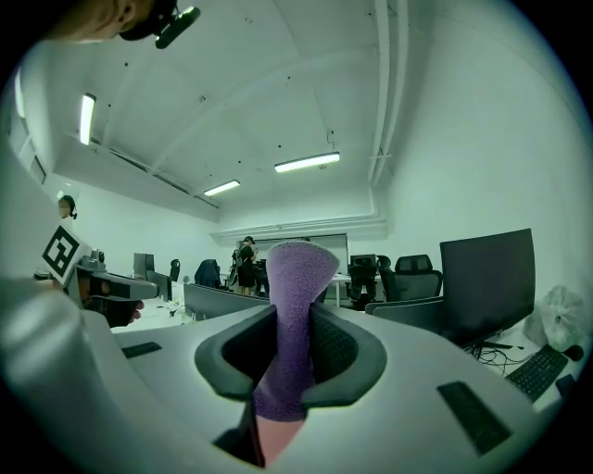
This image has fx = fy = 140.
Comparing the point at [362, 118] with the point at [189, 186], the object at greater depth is the point at [189, 186].
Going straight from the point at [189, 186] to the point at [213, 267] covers 3.52 m.
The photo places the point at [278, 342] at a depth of 0.09 m.
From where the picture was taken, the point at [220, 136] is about 2.23 m away.
